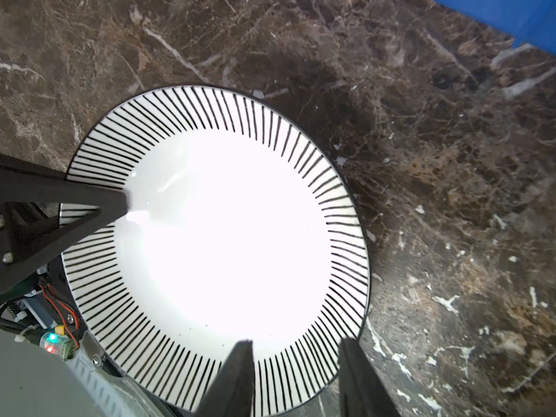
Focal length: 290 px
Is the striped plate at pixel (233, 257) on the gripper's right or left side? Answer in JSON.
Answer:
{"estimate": "left"}
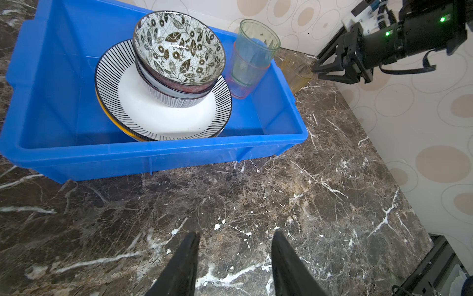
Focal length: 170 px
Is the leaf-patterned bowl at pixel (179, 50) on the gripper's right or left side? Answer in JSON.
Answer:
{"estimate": "left"}
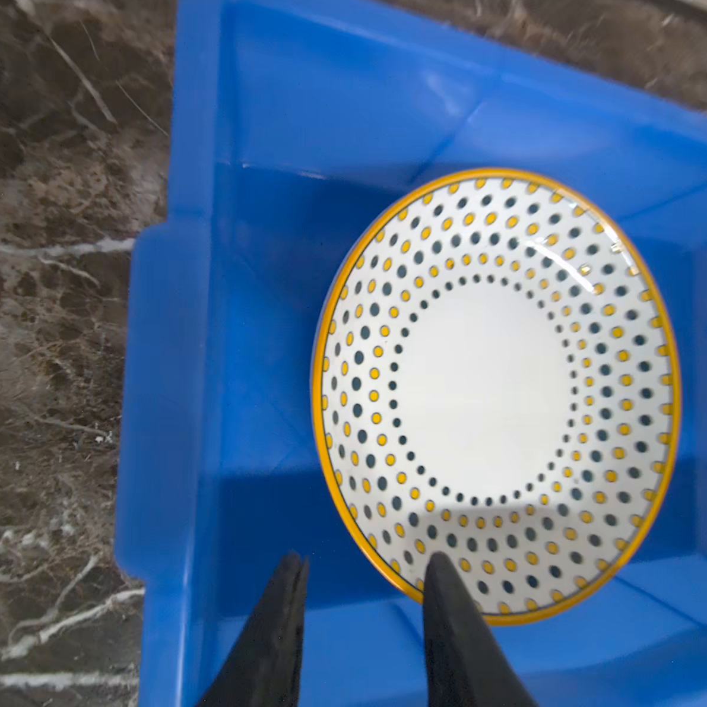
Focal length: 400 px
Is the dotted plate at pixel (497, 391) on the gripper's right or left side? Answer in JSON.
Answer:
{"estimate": "right"}
